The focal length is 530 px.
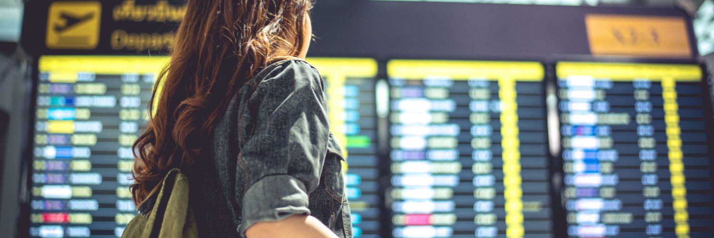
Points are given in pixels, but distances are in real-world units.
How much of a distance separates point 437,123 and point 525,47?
2.10ft

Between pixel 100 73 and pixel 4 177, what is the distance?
660 mm

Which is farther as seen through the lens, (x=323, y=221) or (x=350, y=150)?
(x=350, y=150)

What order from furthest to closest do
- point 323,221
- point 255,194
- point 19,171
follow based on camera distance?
point 19,171 → point 323,221 → point 255,194

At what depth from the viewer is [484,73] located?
2.75m

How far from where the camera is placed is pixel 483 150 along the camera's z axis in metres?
2.71

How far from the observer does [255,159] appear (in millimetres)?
792

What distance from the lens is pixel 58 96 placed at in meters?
2.54

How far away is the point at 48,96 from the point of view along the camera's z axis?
2.53 meters

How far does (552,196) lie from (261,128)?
224 cm

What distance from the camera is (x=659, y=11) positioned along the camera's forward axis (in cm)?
292

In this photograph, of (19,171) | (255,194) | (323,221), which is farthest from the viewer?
(19,171)

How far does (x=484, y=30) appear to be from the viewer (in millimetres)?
2795

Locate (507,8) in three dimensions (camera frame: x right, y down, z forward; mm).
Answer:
(803, -590, 2826)

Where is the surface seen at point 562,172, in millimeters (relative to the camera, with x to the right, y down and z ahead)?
(1056, 273, 2715)

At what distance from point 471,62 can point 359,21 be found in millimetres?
616

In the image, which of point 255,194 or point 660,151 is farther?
point 660,151

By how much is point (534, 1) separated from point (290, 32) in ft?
7.87

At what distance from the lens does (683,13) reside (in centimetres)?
294

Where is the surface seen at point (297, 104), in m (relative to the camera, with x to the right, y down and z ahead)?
(-0.09, -0.02, 0.82)

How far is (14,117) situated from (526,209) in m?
2.54

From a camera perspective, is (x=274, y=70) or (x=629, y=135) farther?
(x=629, y=135)

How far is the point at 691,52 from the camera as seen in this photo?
9.53ft
